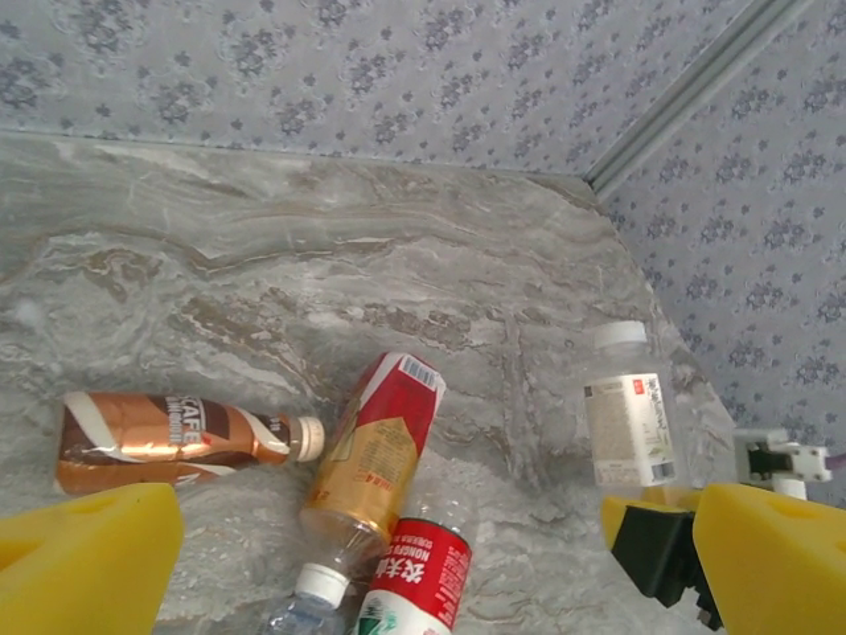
The white cap at 319,581 sits, compared with the white bottle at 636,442, to the left in the photo.
In this photo, the way the red label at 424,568 must go, left or right, to reach the white bottle is right.
Looking at the image, the white cap at 319,581 is positioned relative to the white bottle in this vertical direction: down.
Toward the red label, the white bottle must move in the image in this vertical direction: down.
